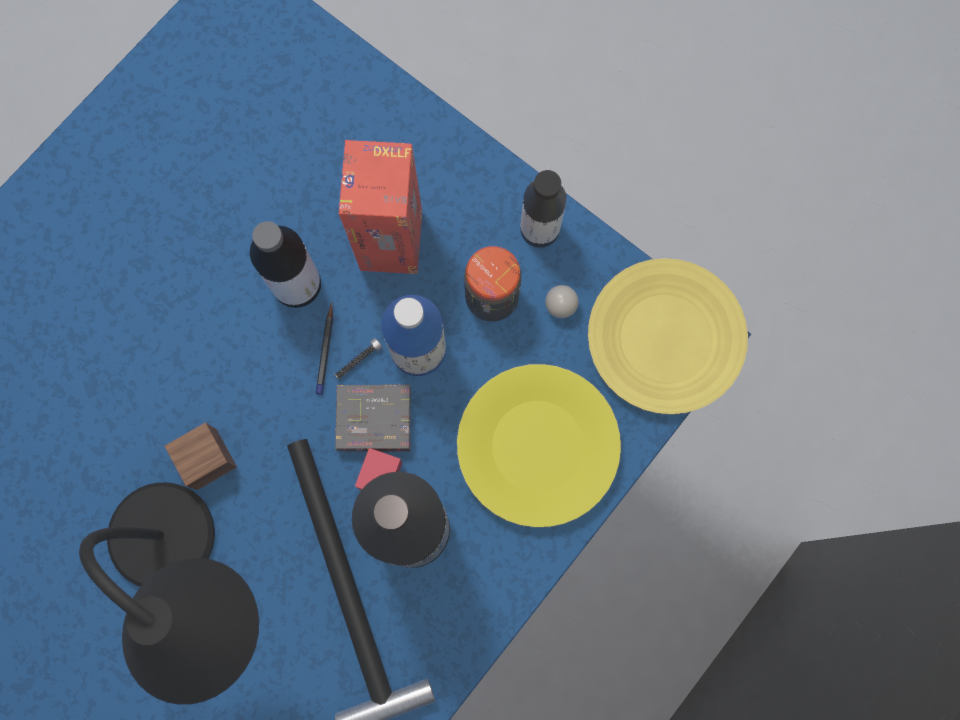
Which lies at a shorter distance from the camera: the box located at (381, 205) or the pencil located at (324, 351)? Reply in plain English.
The box is closer to the camera.
Depth to the plate located at (538, 445), please. Reply in plain English.
The camera is 1.27 meters from the plate located at (538, 445).
Which of the spot at pixel (422, 367) and the spot at pixel (570, 682) is the camera farther from? Reply in plain English.
That's the spot at pixel (570, 682).
Work out whether the spot at pixel (720, 262) or the spot at pixel (393, 397) is the more distant one. Reply in plain English.
The spot at pixel (720, 262).
what is distance between the box located at (381, 205) and the spot at pixel (720, 262)
Reply in plain English.
Roughly 1.21 meters in a straight line.
Estimate how far from the lens the spot at pixel (449, 349) is. Reply in plain English.
Depth: 1.30 meters.
How far off is the spot at pixel (35, 649) from whoever took this picture? Reply in plain English.
Roughly 1.23 meters from the viewpoint.
